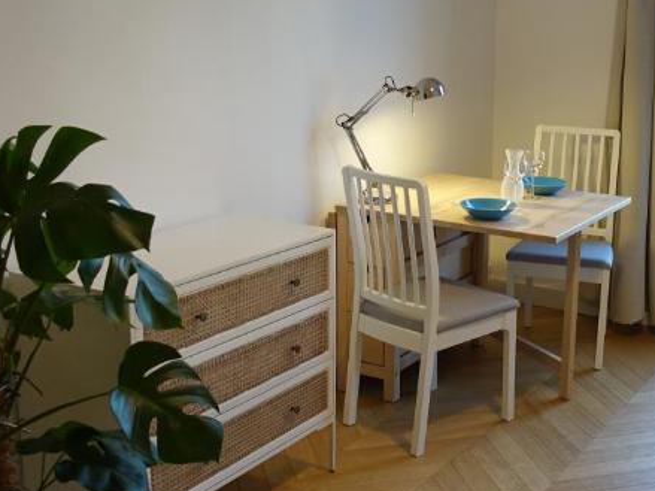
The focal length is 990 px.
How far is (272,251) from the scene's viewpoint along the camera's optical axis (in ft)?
9.10

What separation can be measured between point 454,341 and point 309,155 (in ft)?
2.84

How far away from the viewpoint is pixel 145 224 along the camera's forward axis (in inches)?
73.2

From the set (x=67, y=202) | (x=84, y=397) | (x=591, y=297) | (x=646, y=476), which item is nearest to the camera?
(x=67, y=202)

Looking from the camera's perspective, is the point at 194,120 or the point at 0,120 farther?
the point at 194,120

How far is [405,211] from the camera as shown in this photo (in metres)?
3.30

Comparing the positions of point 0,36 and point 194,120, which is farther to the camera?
point 194,120

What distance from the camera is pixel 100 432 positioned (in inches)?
86.2

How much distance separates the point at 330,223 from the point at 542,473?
122 cm

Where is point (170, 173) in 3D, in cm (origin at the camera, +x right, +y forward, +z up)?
(-46, 311, 22)

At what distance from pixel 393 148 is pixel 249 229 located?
4.01 ft

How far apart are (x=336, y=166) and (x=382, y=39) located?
571 millimetres

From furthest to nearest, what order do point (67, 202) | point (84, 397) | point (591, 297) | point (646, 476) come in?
1. point (591, 297)
2. point (646, 476)
3. point (84, 397)
4. point (67, 202)

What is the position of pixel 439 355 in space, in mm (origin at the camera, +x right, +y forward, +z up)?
(475, 4180, -467)

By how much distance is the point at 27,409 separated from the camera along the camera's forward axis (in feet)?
8.83

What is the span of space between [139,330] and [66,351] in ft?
0.76

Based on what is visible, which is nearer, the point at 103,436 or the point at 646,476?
the point at 103,436

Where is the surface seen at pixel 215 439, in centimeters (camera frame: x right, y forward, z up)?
(-22, 209, -40)

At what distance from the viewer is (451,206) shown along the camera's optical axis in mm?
3644

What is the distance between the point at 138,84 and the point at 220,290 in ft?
2.37

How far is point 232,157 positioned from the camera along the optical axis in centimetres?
331

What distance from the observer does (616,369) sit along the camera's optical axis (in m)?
4.02

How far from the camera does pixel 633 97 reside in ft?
13.7
